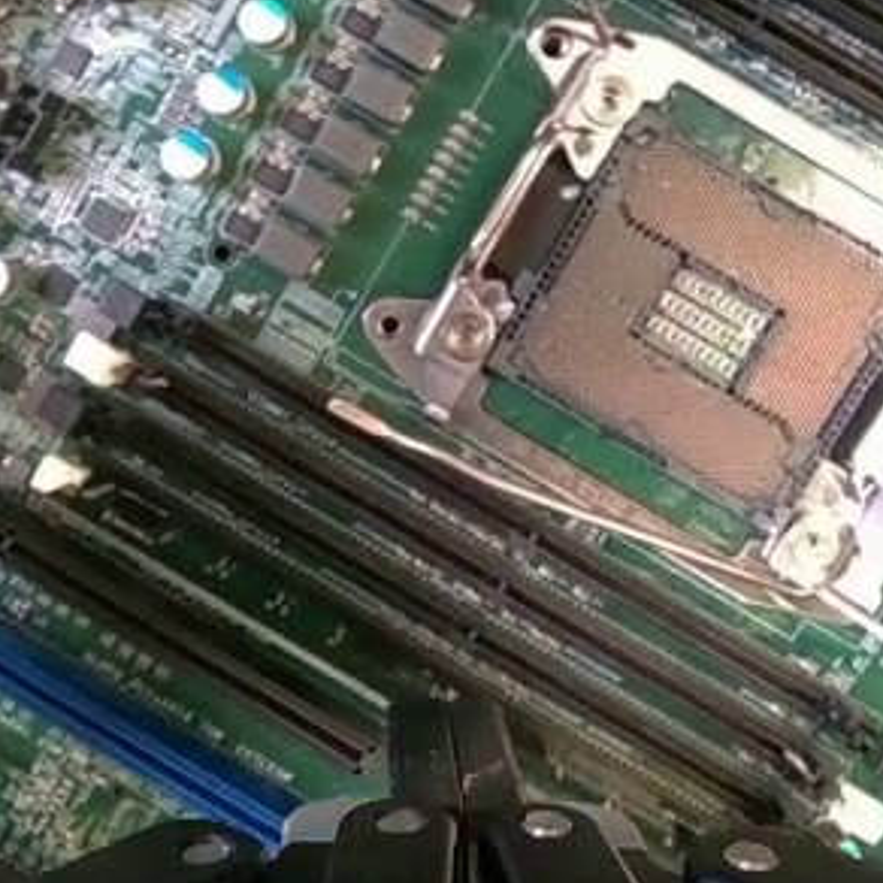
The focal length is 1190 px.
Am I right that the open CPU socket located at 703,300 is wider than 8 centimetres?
no
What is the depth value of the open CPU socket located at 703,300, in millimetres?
207 millimetres
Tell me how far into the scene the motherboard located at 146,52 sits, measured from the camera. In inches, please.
8.3 inches
